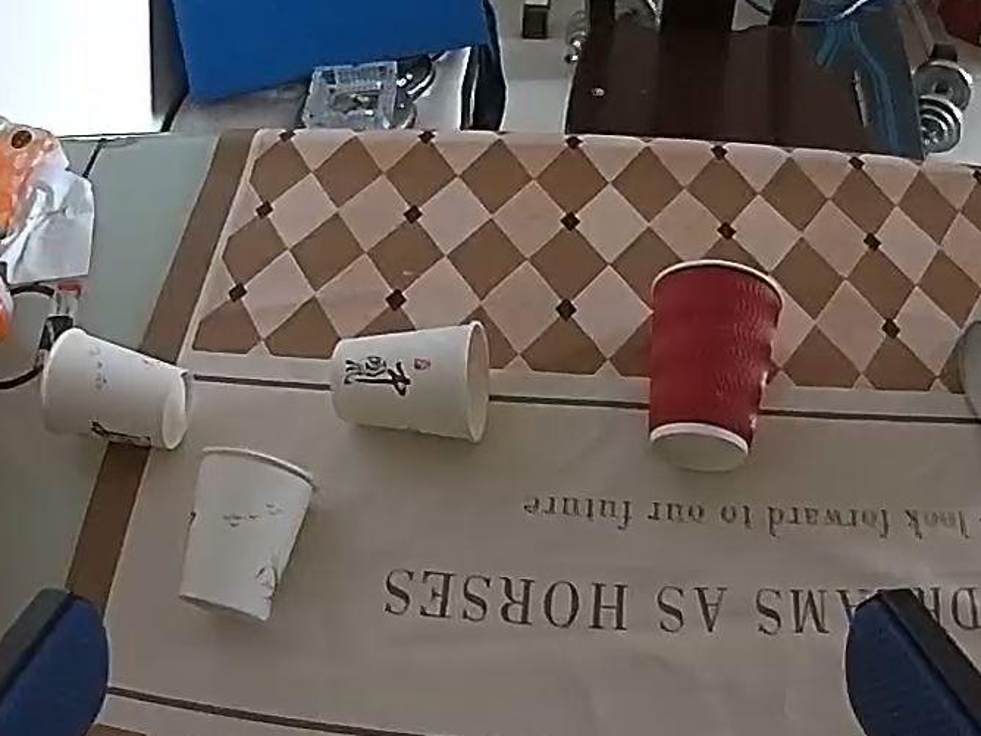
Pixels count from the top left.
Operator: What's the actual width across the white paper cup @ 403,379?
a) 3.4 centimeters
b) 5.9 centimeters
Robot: b) 5.9 centimeters
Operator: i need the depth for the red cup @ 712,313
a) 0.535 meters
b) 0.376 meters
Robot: a) 0.535 meters
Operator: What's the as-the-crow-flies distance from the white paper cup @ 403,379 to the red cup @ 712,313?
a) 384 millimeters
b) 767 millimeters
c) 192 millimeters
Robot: c) 192 millimeters
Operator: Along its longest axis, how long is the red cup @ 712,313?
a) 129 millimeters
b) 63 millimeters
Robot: a) 129 millimeters
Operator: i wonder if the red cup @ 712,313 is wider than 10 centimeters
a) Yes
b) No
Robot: b) No
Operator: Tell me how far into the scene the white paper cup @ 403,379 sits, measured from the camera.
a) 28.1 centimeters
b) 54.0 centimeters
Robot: b) 54.0 centimeters
